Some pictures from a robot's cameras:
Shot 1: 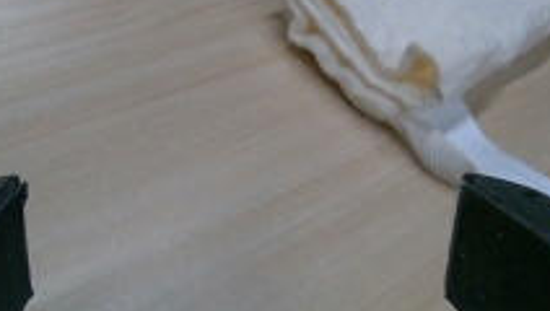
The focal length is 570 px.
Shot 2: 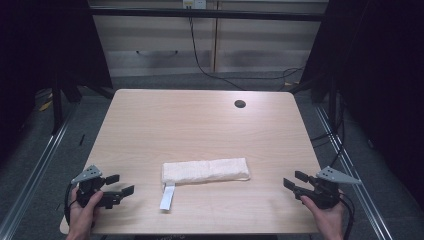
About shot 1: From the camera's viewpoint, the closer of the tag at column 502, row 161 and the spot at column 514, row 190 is the spot at column 514, row 190.
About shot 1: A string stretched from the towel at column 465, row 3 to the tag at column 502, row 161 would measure 6 cm.
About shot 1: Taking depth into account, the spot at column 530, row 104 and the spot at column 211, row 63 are 14 cm apart.
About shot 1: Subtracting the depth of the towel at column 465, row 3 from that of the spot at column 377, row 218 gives -6 cm.
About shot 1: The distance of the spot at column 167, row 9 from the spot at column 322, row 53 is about 6 cm.
